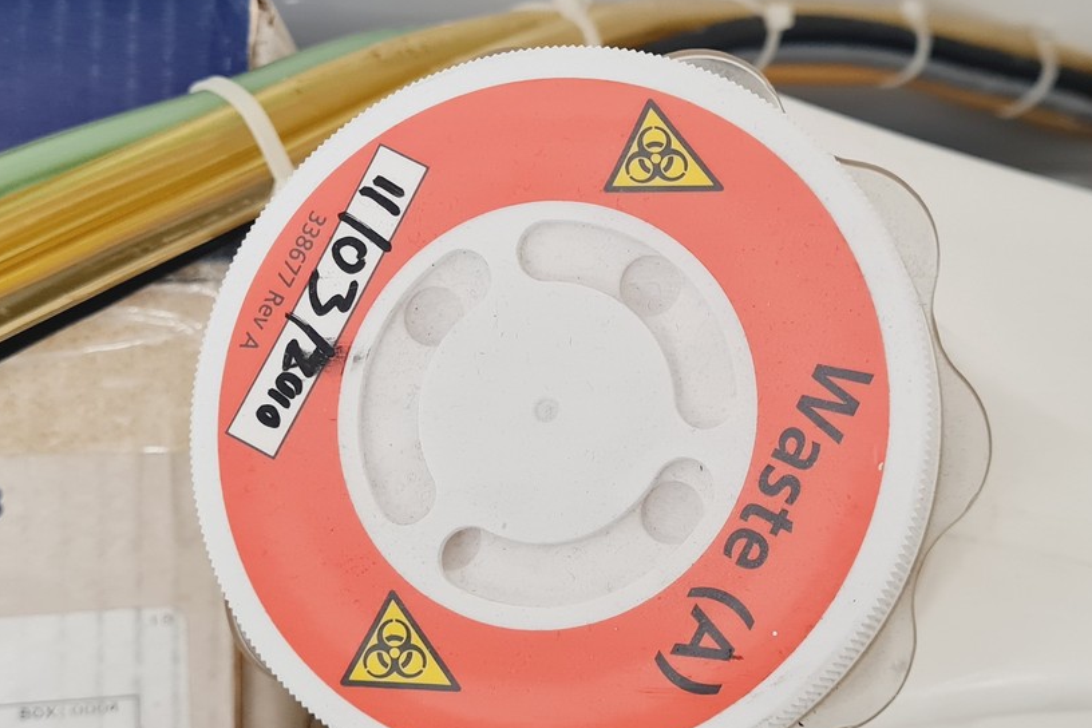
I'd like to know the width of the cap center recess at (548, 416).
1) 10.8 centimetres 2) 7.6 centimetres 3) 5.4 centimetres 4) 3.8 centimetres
3)
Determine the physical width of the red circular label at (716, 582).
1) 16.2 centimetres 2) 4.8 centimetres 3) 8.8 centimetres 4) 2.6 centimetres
3)
